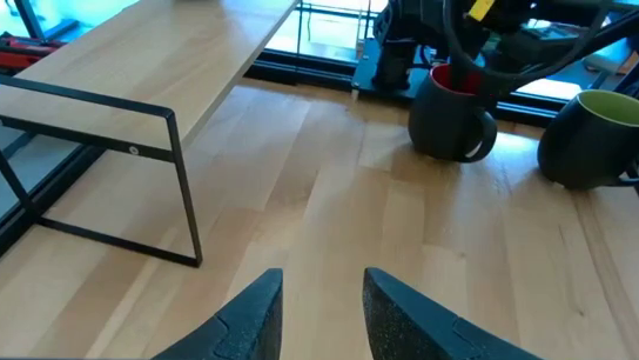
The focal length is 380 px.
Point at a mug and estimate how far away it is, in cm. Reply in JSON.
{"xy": [600, 130], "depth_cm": 44.4}
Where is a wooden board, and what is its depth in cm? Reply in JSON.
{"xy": [169, 53], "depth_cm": 40.6}
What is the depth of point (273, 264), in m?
0.407
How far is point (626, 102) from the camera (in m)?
0.466
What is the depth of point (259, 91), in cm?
65.6
